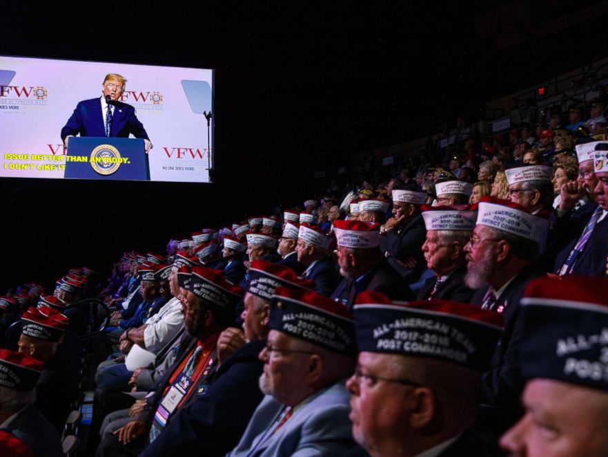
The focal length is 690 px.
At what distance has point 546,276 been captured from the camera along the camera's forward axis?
2.98 m

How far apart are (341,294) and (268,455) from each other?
2329mm

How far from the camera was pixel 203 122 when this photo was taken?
1394 centimetres

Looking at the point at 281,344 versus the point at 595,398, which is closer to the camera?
the point at 595,398

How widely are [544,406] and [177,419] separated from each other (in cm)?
206

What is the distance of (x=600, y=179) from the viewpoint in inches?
120

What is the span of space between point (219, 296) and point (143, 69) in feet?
36.2

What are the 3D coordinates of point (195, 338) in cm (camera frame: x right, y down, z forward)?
(-64, 64, 404)

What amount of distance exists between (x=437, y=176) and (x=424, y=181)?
138cm

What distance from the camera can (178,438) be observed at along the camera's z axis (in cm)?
271

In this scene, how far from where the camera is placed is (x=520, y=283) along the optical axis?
2.89 meters

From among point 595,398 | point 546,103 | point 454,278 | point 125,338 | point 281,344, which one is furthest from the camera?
point 546,103

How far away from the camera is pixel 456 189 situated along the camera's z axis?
216 inches

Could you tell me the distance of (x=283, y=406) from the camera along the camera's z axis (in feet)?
8.06

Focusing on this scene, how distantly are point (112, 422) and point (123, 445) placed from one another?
488mm

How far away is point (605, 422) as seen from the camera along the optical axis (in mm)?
917

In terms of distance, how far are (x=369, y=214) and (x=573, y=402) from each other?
5.08 meters

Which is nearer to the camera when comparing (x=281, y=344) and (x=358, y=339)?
(x=358, y=339)

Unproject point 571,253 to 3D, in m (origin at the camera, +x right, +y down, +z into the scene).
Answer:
(1.39, 0.13, 3.61)

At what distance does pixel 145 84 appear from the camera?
13785mm

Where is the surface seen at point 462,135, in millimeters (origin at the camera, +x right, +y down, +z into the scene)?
(3038, -1770, 13247)

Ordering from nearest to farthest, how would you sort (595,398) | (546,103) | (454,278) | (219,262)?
1. (595,398)
2. (454,278)
3. (219,262)
4. (546,103)
